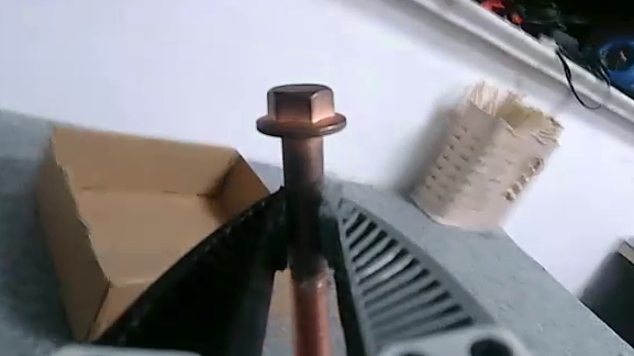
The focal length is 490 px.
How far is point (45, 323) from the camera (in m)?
0.25
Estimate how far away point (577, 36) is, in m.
0.88
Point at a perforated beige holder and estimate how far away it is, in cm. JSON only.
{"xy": [499, 143], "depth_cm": 62.5}
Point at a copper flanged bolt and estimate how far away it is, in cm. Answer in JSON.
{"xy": [301, 115], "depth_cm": 11.4}
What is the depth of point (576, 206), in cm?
90.5
